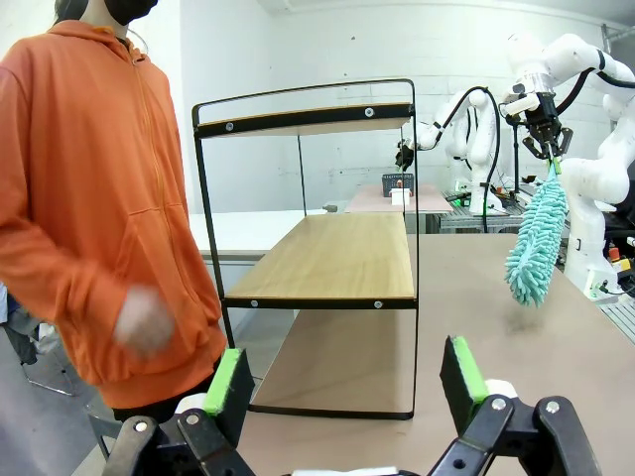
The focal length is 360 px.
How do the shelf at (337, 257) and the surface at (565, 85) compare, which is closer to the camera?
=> The shelf at (337, 257)
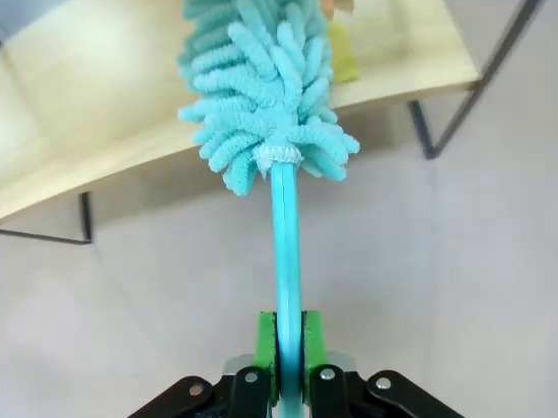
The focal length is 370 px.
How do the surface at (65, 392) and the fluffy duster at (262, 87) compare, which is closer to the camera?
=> The fluffy duster at (262, 87)
